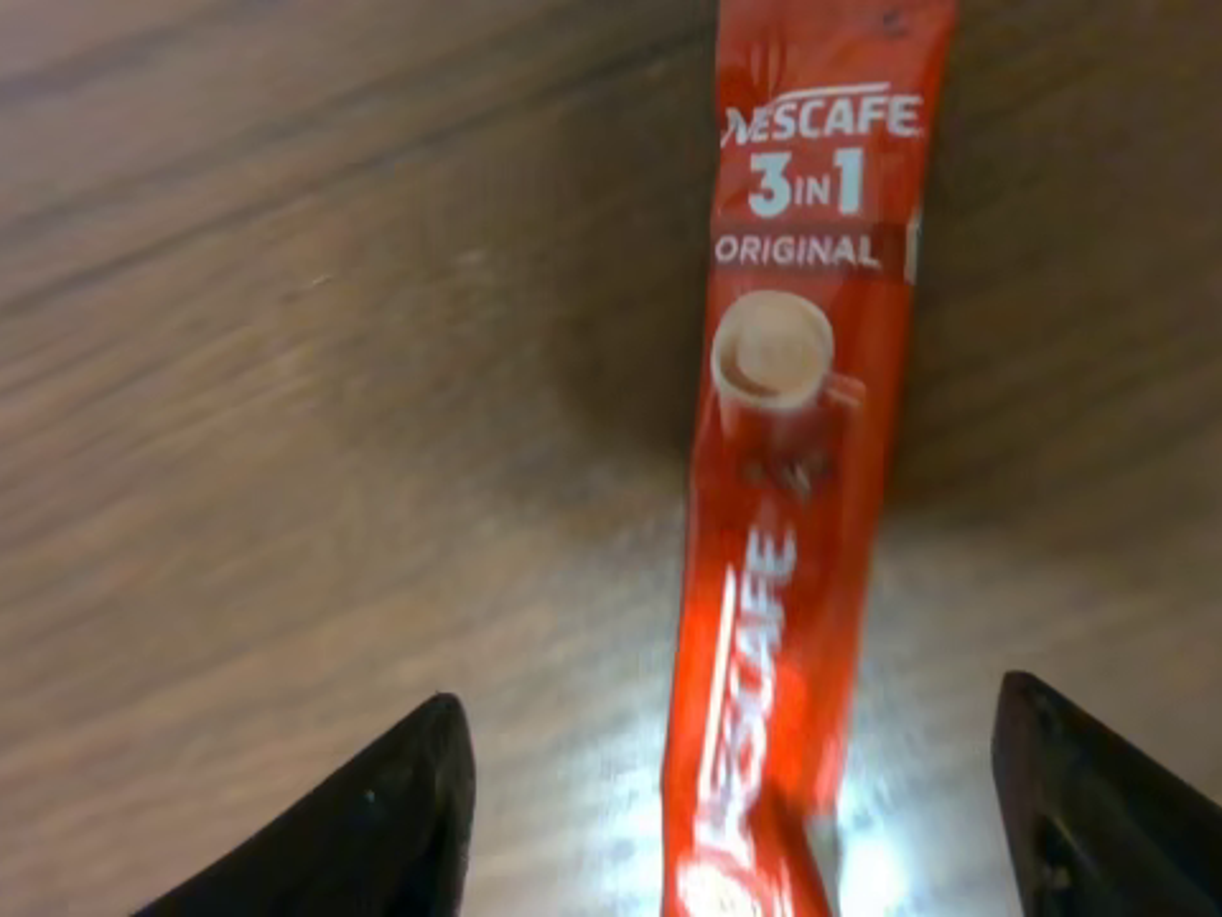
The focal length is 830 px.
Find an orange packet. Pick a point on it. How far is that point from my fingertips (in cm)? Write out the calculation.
Where the fingertips would meet: at (711, 758), depth ≈ 9.5 cm
Orange packet: at (831, 64), depth ≈ 10.8 cm
Forward = object depth - fingertip depth = 10.8 - 9.5 = 1.3 cm
Right of the fingertips ≈ 1.6 cm
Down from the fingertips ≈ -8.6 cm
Total distance = sqrt(forward^2 + right^2 + down^2) = sqrt(1.3^2 + 1.6^2 + (-8.6)^2) = 8.8 cm
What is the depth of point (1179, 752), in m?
0.125
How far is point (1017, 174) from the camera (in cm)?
11.8
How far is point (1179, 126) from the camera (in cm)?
11.5
